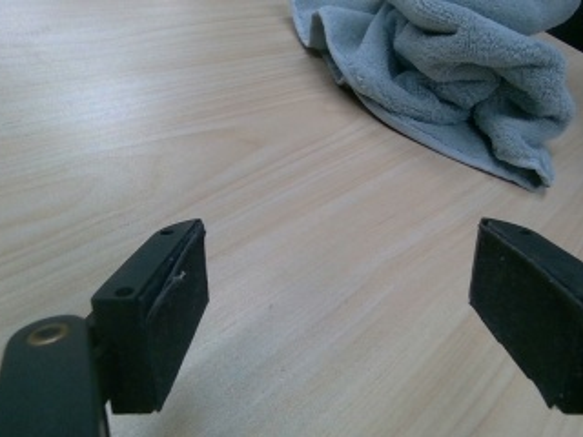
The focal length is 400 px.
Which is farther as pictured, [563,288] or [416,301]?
[416,301]

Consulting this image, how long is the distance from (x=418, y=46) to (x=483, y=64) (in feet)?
0.140

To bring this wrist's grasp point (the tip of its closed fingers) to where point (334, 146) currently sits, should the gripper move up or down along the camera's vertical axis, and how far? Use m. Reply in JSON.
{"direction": "up", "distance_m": 0.051}

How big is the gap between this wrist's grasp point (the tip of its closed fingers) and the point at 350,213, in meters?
0.091

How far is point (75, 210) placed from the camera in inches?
6.47

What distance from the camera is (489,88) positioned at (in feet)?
0.868

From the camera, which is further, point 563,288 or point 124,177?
point 124,177

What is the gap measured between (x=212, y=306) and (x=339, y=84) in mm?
195

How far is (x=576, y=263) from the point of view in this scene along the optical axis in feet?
0.249

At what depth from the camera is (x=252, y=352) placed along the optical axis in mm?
143

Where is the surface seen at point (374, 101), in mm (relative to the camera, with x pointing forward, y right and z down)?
(269, 57, -80)

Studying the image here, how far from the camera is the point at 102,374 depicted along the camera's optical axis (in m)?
0.064

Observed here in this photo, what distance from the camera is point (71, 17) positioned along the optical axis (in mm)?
256

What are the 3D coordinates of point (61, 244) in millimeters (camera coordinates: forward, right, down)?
(153, -88, 10)

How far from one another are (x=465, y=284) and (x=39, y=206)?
192 mm

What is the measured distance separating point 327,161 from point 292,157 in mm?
20

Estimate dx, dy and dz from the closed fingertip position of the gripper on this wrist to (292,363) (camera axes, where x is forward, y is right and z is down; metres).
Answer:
(0.031, -0.012, 0.045)

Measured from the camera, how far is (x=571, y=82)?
0.415 meters

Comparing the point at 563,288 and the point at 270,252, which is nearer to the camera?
the point at 563,288

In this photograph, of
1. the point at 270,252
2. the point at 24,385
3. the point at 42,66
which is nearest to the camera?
the point at 24,385

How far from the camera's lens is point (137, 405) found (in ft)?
0.219

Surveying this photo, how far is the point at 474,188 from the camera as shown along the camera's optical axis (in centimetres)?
24.5

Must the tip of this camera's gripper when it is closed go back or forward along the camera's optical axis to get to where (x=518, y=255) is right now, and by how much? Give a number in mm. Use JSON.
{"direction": "back", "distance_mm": 31}

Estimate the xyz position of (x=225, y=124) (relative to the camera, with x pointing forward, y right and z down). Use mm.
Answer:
(225, -37, -53)

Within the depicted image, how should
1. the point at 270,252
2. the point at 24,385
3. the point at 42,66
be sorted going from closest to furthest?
the point at 24,385 < the point at 270,252 < the point at 42,66

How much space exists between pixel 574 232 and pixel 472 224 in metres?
0.079
